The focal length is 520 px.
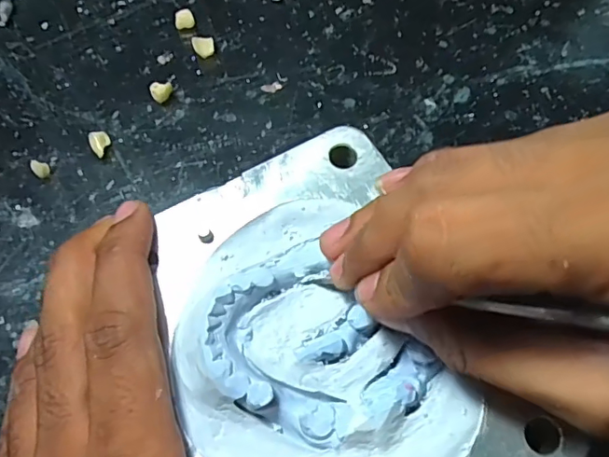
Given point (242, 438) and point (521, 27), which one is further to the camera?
point (521, 27)

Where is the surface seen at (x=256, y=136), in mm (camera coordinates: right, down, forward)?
(-22, -43, 246)

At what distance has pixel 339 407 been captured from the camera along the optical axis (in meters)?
0.160

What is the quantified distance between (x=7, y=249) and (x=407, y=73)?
0.655ft

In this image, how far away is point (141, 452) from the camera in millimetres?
138

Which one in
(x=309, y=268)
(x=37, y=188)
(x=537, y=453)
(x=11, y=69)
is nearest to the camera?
(x=537, y=453)

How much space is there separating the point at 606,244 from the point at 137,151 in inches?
7.89

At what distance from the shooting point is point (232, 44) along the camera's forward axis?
0.270m

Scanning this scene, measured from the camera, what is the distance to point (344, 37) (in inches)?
10.70

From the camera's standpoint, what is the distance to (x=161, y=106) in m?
0.254

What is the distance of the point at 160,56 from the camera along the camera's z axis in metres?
0.268

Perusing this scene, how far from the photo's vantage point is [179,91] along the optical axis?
25.8 cm

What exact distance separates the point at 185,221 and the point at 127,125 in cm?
8.7

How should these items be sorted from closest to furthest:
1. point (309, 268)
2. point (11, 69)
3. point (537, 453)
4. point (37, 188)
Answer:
point (537, 453)
point (309, 268)
point (37, 188)
point (11, 69)

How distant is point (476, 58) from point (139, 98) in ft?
0.558

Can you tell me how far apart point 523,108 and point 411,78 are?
56mm

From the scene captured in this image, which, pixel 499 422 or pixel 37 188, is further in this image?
pixel 37 188

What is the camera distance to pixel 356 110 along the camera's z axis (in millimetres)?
251

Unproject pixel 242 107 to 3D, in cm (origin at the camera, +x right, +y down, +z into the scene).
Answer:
(-3.0, -5.8, 25.4)

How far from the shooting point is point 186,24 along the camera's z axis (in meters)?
0.271

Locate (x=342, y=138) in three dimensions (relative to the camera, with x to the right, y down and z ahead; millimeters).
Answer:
(15, -35, 200)

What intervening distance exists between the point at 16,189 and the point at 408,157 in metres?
0.176

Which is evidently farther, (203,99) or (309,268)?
(203,99)
